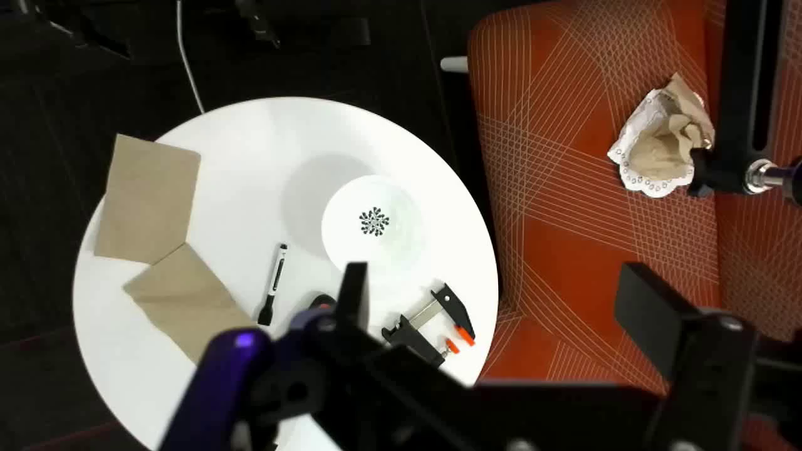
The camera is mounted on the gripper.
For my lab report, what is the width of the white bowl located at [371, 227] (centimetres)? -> Approximately 14.7 centimetres.
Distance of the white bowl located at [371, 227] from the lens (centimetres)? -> I'd say 68.0 centimetres.
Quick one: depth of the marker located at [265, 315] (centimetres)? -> It's roughly 66.9 centimetres from the lens.
